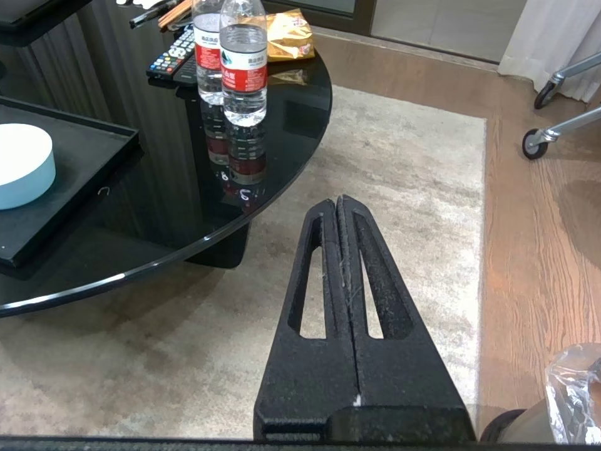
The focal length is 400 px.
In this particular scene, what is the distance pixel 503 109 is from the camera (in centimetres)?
153.4

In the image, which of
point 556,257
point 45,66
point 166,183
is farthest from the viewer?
point 556,257

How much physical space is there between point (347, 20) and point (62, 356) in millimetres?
1735

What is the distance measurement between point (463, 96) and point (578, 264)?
80.6 cm

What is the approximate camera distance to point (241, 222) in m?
0.500

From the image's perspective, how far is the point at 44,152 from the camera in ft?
1.620

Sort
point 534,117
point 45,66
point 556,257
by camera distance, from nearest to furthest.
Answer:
point 45,66
point 556,257
point 534,117

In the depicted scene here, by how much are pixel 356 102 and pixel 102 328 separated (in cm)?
111.4

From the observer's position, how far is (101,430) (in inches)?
28.17

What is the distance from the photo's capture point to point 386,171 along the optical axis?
124.5cm

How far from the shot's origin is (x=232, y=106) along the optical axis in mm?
608

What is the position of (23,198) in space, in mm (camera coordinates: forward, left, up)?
(466, 318, 31)

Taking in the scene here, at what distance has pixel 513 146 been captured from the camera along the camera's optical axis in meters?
1.373

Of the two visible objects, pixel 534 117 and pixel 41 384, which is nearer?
pixel 41 384

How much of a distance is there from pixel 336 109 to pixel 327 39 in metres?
0.575

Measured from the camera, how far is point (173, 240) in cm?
46.2

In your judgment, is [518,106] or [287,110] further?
[518,106]

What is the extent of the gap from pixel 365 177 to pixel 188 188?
79.3cm

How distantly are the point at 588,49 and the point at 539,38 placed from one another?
18.0cm

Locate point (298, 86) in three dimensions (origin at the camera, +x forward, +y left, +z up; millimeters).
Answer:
(723, 4, 245)

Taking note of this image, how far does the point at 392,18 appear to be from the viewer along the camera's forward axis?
6.303 feet

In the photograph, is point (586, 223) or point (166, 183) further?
point (586, 223)

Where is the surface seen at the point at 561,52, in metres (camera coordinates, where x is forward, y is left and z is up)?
(1.535, -0.994, 0.660)
